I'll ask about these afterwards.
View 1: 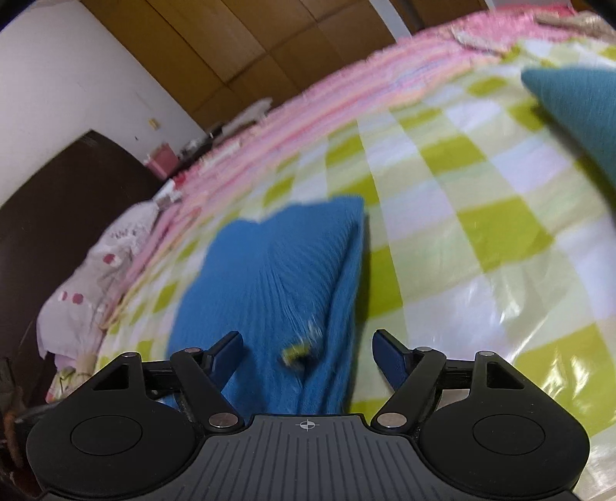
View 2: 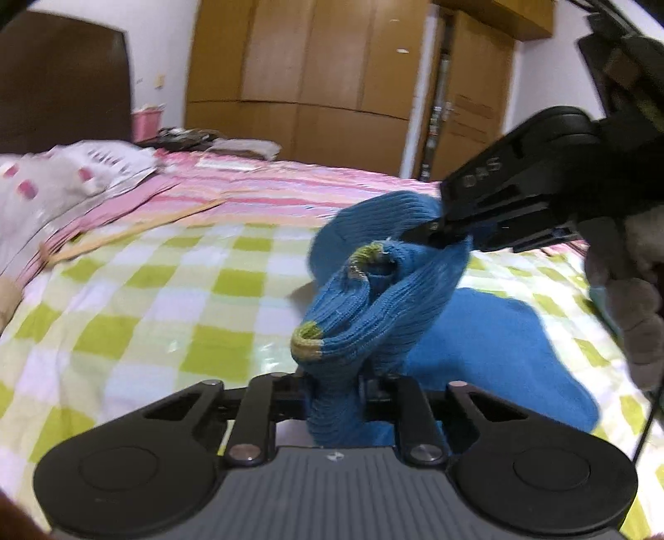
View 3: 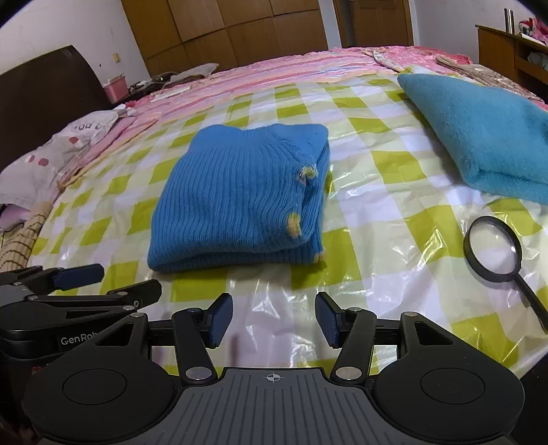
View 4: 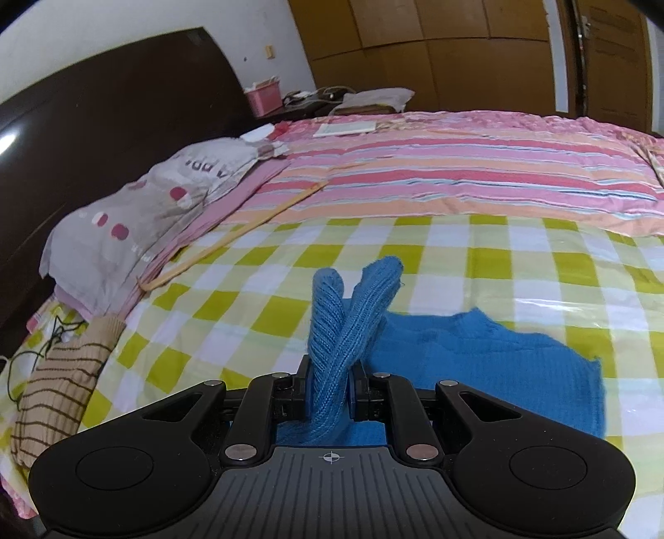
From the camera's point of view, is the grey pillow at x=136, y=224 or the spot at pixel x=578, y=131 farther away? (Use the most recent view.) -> In terms of distance to the camera, between the spot at pixel x=578, y=131 and the grey pillow at x=136, y=224 the larger belongs to the spot at pixel x=578, y=131.
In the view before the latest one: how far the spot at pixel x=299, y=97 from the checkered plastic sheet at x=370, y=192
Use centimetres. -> Between the spot at pixel x=299, y=97 and the checkered plastic sheet at x=370, y=192, the distance is 34.0cm.
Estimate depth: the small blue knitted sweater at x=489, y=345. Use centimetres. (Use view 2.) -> The estimated depth of the small blue knitted sweater at x=489, y=345 from the camera is 23.7cm.
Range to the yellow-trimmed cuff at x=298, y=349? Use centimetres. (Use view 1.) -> The distance from the camera to the yellow-trimmed cuff at x=298, y=349 is 12.9cm.
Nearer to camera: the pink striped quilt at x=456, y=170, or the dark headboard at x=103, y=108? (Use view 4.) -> In the comparison between the pink striped quilt at x=456, y=170 and the dark headboard at x=103, y=108, the closer to the camera is the pink striped quilt.
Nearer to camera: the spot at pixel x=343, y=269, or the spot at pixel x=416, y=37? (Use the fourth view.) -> Comparing the spot at pixel x=343, y=269 with the spot at pixel x=416, y=37, the nearer to the camera is the spot at pixel x=343, y=269.
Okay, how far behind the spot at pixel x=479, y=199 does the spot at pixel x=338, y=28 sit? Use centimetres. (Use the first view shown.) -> How much farther the spot at pixel x=338, y=28 is than the spot at pixel x=479, y=199 from the camera: 134.5cm.
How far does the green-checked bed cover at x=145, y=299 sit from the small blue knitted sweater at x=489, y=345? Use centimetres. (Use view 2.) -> As the crow flies, the small blue knitted sweater at x=489, y=345 to the green-checked bed cover at x=145, y=299 is 33.2cm.
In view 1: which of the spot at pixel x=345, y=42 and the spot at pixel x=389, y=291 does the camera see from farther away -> As for the spot at pixel x=345, y=42 and the spot at pixel x=389, y=291, the farther away is the spot at pixel x=345, y=42.
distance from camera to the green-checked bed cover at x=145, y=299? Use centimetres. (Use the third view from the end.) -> The distance from the camera to the green-checked bed cover at x=145, y=299 is 27.6cm.
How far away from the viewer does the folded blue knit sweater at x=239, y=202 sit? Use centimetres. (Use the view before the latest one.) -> Seen from the camera, the folded blue knit sweater at x=239, y=202 lies at a depth of 20.9cm.
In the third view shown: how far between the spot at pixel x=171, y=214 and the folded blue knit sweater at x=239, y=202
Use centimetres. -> Between the spot at pixel x=171, y=214 and the folded blue knit sweater at x=239, y=202, the distance is 7.2cm.
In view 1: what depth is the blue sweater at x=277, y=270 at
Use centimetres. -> The z-distance from the camera to the blue sweater at x=277, y=270 is 16.9cm.
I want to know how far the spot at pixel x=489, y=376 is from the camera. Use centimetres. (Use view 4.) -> The depth of the spot at pixel x=489, y=376 is 22.5cm.
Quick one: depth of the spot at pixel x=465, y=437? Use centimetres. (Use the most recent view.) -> The estimated depth of the spot at pixel x=465, y=437 from the camera is 6.2cm.
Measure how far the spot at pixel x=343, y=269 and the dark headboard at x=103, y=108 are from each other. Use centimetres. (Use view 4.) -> The 3D distance between the spot at pixel x=343, y=269 and the dark headboard at x=103, y=108 comes to 95.3cm.
